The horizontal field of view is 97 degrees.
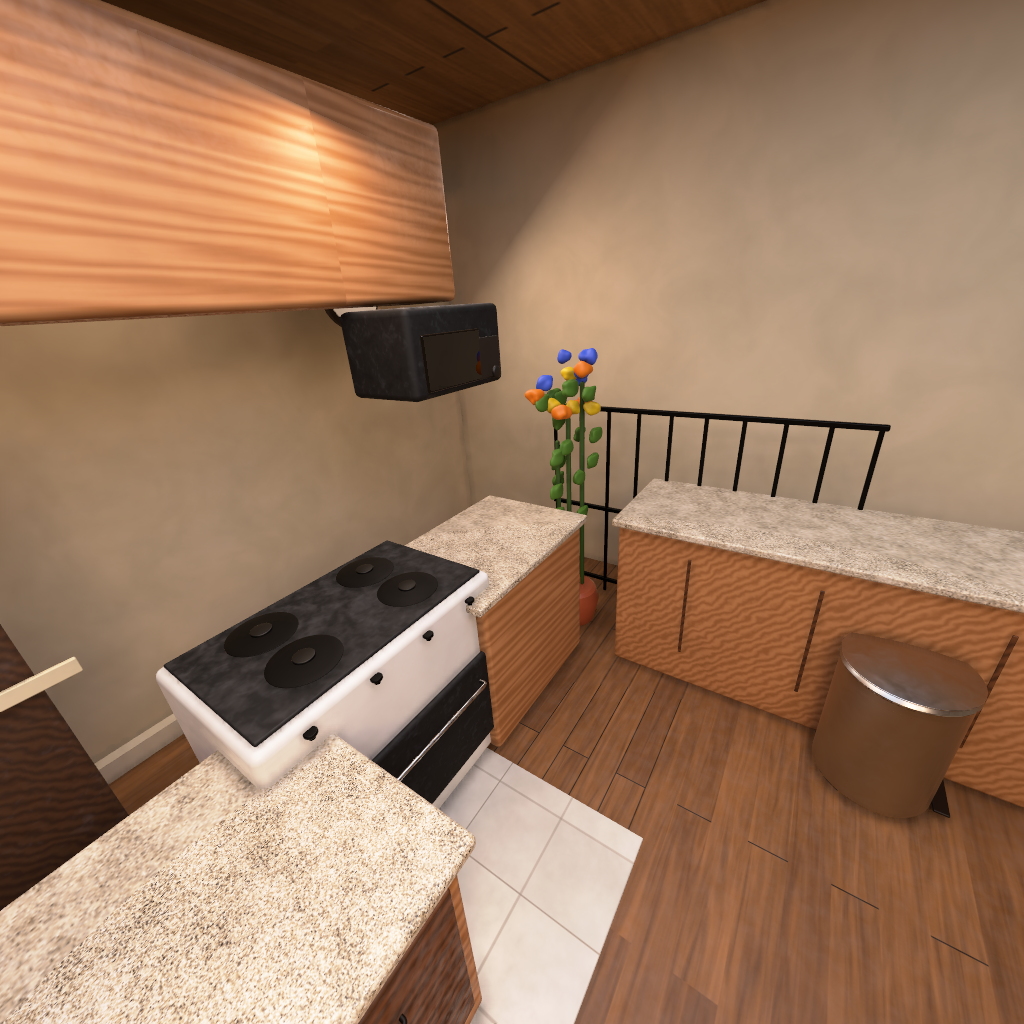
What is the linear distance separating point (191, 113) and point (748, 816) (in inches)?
117.80

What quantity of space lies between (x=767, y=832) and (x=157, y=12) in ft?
12.904

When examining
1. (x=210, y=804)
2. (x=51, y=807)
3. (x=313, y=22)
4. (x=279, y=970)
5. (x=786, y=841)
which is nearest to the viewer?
(x=279, y=970)

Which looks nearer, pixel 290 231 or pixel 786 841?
pixel 290 231

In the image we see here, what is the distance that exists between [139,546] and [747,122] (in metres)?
3.470

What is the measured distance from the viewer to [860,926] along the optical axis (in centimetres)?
144.0

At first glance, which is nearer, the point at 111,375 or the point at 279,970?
the point at 279,970

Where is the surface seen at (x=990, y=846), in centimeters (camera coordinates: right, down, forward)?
(172.6, 120.6, 161.7)

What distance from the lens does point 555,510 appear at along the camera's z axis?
247.5cm

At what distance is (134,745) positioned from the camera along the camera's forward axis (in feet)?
6.995

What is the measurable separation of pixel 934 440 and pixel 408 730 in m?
2.709

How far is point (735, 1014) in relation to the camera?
50.49 inches

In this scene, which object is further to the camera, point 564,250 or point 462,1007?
point 564,250

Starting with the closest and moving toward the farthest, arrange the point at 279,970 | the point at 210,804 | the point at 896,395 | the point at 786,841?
the point at 279,970 → the point at 210,804 → the point at 786,841 → the point at 896,395

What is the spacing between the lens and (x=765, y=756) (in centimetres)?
198.3

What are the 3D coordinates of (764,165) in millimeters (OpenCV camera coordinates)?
(1201, -1647, 2131)

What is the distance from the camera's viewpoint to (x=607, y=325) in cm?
282.6

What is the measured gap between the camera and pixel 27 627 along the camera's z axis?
5.984ft

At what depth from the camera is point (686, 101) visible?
2.202m

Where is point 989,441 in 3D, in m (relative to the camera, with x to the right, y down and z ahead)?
(2.194, -0.324, 2.060)

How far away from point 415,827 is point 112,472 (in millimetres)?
1990

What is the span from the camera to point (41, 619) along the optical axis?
6.084 ft

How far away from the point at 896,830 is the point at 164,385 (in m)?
3.535
